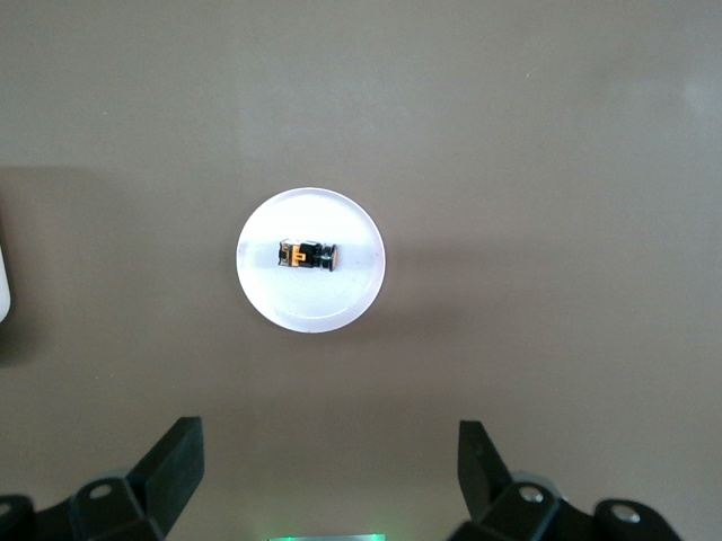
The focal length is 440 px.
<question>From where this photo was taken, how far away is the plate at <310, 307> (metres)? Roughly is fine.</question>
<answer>0.57m.</answer>
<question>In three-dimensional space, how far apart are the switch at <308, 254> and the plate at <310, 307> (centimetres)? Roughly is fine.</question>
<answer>8cm.</answer>
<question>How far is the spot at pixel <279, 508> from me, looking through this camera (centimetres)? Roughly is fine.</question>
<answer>65cm.</answer>
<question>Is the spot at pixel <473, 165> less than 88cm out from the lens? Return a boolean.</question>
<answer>True</answer>
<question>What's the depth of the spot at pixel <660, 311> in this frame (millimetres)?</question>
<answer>594mm.</answer>
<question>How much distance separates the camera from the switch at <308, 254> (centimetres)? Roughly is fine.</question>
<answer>52cm.</answer>
